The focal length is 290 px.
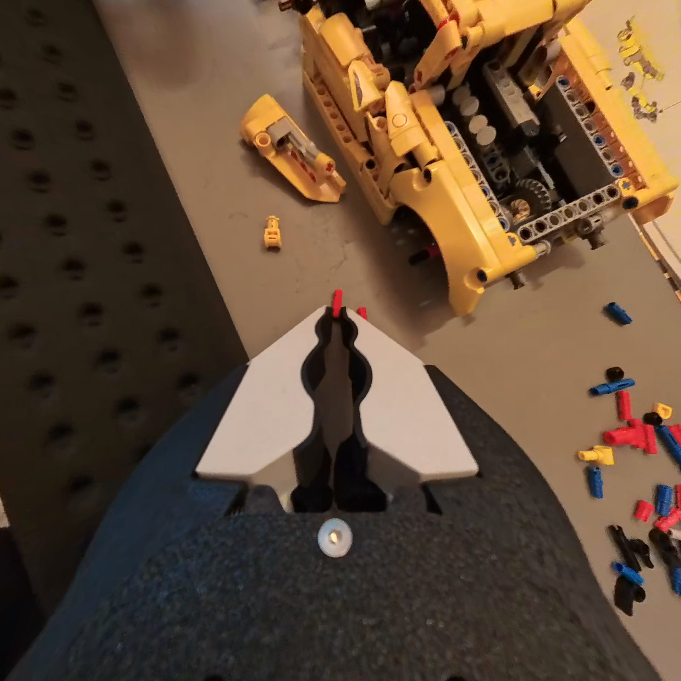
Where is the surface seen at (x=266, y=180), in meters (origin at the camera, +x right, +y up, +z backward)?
(-0.042, 0.089, -0.160)

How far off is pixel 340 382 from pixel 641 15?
30.0 cm

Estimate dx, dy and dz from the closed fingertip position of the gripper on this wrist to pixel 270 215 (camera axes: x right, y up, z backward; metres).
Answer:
(-0.038, 0.054, -0.005)

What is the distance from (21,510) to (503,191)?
254 millimetres

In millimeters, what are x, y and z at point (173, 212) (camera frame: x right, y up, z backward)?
(-84, 65, -144)

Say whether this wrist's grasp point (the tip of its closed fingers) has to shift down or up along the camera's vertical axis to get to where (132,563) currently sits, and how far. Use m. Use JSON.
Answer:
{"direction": "down", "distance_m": 0.054}

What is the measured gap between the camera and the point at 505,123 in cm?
13.1

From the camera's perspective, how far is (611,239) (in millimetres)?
175

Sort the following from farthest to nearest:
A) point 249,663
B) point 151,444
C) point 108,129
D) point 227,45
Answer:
point 227,45
point 108,129
point 151,444
point 249,663

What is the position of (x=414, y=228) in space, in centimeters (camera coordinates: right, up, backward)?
(4.3, 6.5, -16.5)

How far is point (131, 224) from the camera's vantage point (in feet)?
0.426

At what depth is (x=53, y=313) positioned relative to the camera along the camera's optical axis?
0.117 metres

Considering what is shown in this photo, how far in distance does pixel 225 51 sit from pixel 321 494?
9.93 inches

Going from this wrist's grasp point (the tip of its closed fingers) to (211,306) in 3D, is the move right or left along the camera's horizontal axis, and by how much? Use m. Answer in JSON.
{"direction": "left", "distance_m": 0.061}

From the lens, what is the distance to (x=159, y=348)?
12.3cm

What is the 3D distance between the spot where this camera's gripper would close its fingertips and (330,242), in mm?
40

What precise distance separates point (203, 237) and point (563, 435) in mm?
224

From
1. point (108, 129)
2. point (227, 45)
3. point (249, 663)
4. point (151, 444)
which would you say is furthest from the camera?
point (227, 45)

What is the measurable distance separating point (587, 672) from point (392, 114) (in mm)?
161

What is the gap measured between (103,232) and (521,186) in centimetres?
20.2

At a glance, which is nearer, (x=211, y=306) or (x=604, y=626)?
(x=604, y=626)

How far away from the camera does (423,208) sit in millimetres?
123

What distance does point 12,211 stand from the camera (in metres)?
0.120

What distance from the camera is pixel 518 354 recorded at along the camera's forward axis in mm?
161

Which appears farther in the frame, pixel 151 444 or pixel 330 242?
pixel 330 242

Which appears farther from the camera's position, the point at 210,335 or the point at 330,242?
the point at 330,242

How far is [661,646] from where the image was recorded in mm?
147
